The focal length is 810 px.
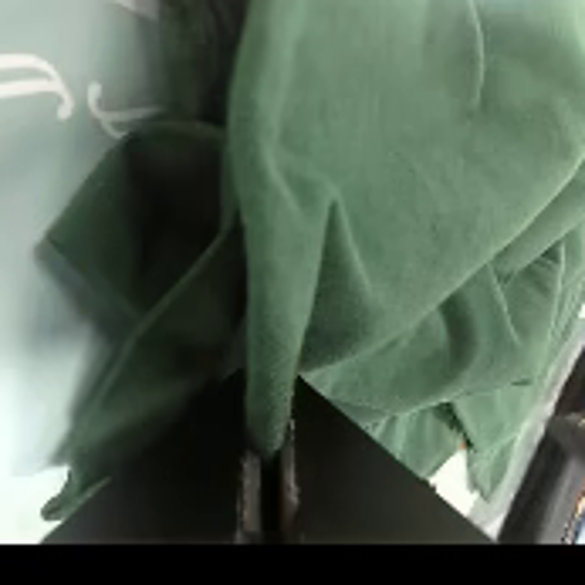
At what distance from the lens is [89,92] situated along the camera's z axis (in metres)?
0.145

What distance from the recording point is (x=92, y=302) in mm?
169

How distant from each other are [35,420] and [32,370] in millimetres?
13

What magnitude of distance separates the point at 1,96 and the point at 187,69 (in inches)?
1.56

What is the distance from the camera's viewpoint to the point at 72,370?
0.563 ft

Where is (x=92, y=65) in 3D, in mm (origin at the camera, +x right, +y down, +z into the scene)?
(-36, -41, 144)

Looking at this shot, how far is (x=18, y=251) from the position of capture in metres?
0.148

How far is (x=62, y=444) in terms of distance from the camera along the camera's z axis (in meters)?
0.179

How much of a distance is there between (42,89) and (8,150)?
12 mm

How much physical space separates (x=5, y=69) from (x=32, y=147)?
1.5cm

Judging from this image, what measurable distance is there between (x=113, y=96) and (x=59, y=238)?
0.093 ft

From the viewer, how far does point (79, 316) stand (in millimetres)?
166

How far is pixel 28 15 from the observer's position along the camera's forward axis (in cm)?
13.0

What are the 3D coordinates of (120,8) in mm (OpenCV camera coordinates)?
(-31, -51, 143)

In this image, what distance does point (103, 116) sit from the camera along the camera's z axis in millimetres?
150

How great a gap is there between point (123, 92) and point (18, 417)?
69 millimetres

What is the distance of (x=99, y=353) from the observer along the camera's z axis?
0.176 meters

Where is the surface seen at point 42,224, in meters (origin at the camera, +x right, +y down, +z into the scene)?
(-0.046, -0.013, 0.150)
